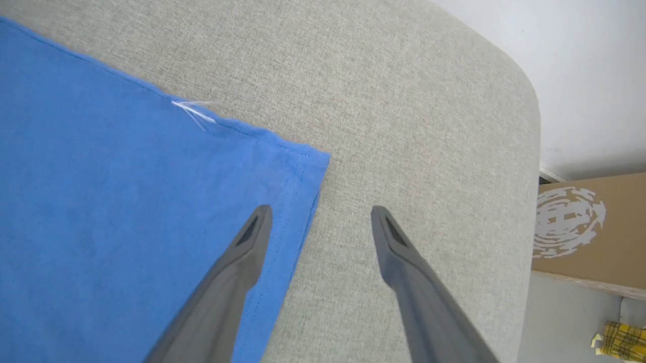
What depth would a depth sensor at the camera report for the cardboard box near (591, 226)? Measure in m.
=> 0.549
distance camera the surface at (537, 112)
Measure in m.
=> 0.295
How far does the camera sit from the surface at (122, 207)? Measure in m.
=> 0.130
Does the gap between the lens and the surface at (179, 91) exceed 0.22 metres?
=> no
Is it the surface at (534, 52) or the surface at (517, 264) that's farther from the camera?
=> surface at (534, 52)
Compute the depth of the surface at (564, 195) in camera coordinates. Measure in m.
=> 0.625
Tell me the distance from the viewpoint to the surface at (205, 288). Measure in m.
=> 0.068
